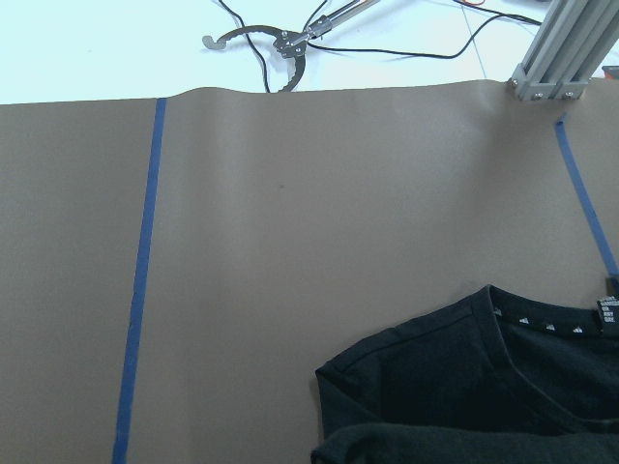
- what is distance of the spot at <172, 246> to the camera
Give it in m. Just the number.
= 0.388
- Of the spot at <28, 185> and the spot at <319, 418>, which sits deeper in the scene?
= spot at <28, 185>
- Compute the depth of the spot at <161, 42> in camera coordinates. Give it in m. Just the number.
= 0.651
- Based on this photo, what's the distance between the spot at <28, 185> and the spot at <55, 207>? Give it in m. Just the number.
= 0.039
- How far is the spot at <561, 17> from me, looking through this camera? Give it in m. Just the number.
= 0.380
